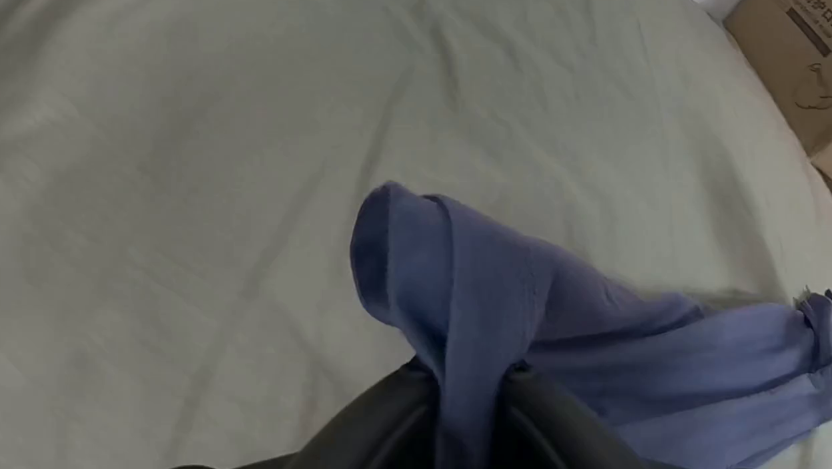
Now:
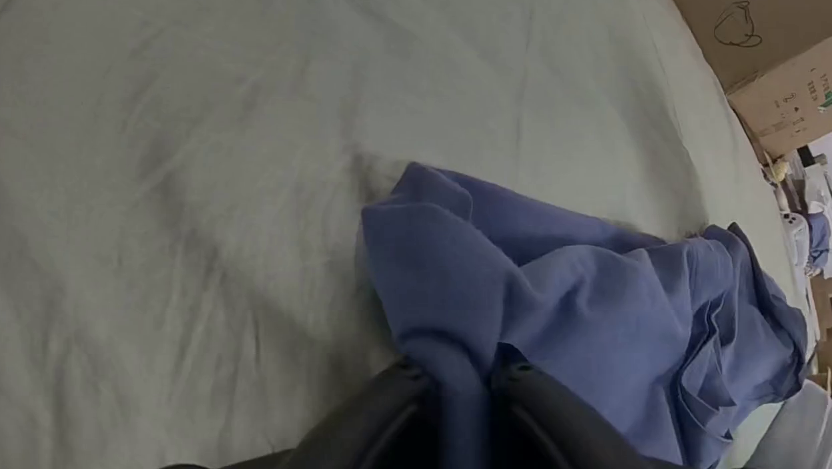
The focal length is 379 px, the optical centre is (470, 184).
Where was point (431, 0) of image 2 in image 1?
[616, 171]
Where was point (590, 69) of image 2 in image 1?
[708, 190]
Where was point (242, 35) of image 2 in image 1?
[538, 223]
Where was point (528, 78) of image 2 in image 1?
[675, 214]
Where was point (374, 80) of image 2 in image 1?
[605, 241]
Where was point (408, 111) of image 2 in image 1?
[624, 257]
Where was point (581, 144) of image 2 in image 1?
[708, 253]
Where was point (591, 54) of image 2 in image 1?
[707, 176]
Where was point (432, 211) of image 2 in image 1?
[656, 318]
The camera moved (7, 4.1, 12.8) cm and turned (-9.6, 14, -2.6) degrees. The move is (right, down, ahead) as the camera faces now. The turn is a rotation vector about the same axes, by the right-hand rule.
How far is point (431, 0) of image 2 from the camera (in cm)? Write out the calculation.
In image 1: (616, 171)
Lens distortion: too large to triangulate
Estimated depth ≈ 19.3 cm
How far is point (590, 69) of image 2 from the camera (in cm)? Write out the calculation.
In image 1: (708, 190)
Lens distortion: too large to triangulate
Estimated depth ≈ 27.8 cm
